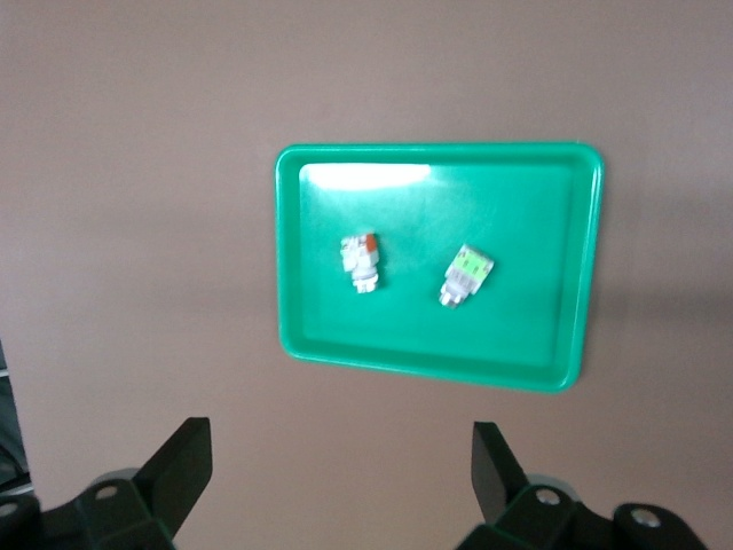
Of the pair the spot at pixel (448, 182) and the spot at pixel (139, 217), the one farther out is the spot at pixel (139, 217).
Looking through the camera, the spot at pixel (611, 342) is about 18.2 inches away.
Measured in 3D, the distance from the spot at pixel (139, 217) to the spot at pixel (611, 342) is 23.4 inches.
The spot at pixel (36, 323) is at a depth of 26.9 inches.
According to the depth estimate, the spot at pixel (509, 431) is 20.2 inches from the camera.
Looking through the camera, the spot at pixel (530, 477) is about 20.4 inches away.
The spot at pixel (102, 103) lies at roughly 22.4 inches from the camera.
